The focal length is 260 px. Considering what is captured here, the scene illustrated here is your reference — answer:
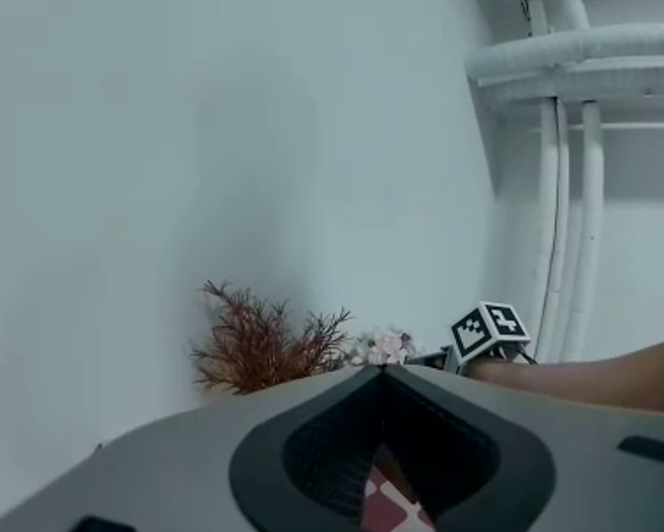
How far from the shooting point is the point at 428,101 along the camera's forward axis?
73.6 centimetres

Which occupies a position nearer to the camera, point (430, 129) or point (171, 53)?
point (171, 53)

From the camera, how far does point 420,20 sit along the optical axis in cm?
64.8

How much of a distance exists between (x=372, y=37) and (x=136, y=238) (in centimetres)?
69.7

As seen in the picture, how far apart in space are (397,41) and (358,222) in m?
0.563

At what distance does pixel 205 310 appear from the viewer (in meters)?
0.427

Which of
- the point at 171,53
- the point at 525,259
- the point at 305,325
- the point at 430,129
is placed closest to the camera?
the point at 171,53

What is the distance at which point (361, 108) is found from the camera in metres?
0.567

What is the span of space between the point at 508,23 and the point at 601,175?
3.744 ft

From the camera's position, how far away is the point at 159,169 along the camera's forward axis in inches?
13.80

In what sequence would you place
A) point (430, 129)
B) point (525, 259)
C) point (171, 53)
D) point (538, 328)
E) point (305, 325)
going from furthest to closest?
point (525, 259), point (538, 328), point (430, 129), point (305, 325), point (171, 53)

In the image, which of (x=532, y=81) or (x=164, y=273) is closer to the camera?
(x=164, y=273)

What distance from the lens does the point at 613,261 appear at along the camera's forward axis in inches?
30.81

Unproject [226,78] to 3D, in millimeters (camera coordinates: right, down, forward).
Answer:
(-187, -304, 376)

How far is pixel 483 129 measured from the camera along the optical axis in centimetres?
104.8

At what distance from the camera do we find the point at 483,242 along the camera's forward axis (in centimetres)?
115.3

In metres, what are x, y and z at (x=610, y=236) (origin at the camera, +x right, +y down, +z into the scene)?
(1.228, -0.104, 0.794)

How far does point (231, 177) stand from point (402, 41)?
2.179 ft

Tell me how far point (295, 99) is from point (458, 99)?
2.579ft

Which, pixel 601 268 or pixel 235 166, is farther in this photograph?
pixel 601 268

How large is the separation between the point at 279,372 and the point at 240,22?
1.958 feet

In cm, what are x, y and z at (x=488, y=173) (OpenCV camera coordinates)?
(77.5, -46.1, 112.9)

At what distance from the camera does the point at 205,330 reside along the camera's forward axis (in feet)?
1.407
